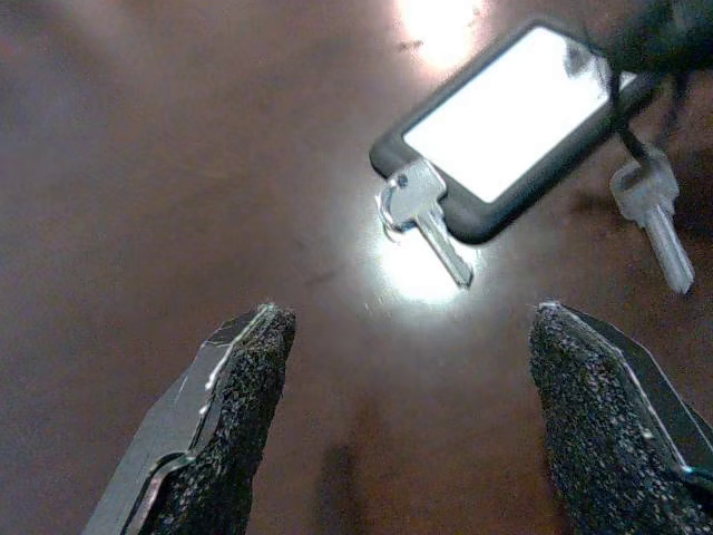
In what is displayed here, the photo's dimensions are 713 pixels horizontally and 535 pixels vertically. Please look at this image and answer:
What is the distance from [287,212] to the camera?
0.217 metres

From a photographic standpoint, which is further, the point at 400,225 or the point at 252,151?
the point at 252,151

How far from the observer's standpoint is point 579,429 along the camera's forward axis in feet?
0.270

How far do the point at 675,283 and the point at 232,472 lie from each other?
0.151 metres

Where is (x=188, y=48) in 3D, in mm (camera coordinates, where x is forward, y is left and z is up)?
(295, 111, 143)

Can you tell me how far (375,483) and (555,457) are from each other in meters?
0.076

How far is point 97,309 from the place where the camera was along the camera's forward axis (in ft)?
0.737

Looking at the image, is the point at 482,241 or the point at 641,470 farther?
the point at 482,241

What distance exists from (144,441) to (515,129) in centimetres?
18.2

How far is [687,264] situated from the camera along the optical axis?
0.149 meters

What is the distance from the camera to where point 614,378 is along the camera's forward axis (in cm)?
7.7

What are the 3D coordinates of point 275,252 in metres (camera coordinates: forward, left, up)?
(0.209, 0.038, 0.006)

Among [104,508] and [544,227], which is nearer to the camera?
[104,508]

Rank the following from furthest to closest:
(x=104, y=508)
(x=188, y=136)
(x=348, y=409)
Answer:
(x=188, y=136) > (x=348, y=409) > (x=104, y=508)

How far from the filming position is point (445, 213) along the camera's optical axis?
7.35 inches

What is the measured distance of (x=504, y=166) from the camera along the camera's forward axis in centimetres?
18.6

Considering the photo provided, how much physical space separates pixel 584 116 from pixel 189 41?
0.250 meters

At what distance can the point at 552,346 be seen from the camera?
0.322 ft

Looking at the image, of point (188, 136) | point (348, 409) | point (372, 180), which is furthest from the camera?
point (188, 136)

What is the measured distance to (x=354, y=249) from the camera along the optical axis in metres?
0.197

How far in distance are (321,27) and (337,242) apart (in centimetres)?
14.9

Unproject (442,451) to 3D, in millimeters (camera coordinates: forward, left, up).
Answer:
(150, -28, -62)
